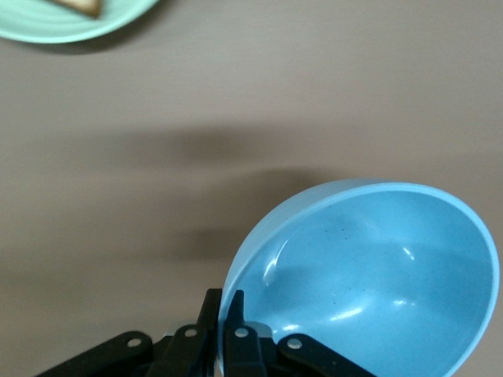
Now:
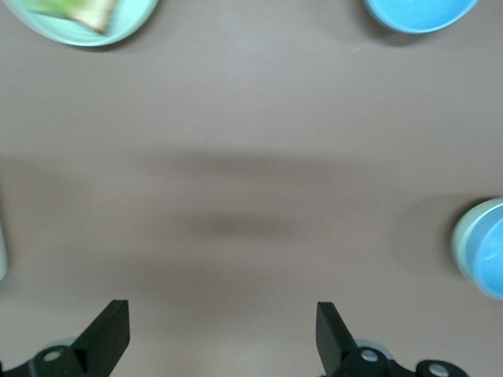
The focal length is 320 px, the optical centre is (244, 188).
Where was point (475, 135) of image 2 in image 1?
out of view
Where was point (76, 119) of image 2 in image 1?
[68, 182]
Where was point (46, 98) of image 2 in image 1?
[7, 153]
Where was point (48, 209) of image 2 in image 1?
[43, 332]
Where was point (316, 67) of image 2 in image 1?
[492, 31]
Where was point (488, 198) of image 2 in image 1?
out of view
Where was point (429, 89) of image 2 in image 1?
out of view
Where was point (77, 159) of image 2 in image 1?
[81, 249]
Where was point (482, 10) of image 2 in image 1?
out of view
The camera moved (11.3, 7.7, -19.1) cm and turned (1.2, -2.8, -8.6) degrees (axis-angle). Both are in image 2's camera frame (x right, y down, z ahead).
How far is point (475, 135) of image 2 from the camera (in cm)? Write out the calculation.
Match in image 1: out of view, so can't triangulate
Estimated depth ≈ 43.4 cm
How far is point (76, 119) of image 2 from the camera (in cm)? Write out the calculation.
Match in image 1: (68, 182)
Lens distortion: small
Corrected for the turn = (68, 182) rotated by (-1.2, 2.8, 8.6) degrees = (90, 164)
Disparity in y = 164 - 119 = 45 px
Pixels from centre = 164 - 188 = -24 px
Depth = (focal length · move down - pixels from centre · move ahead) / disparity = (320 · 7.7 - (-24) · (-19.1)) / 45 = (2464 - 458.4) / 45 = 2005.6 / 45 = 44.6 cm
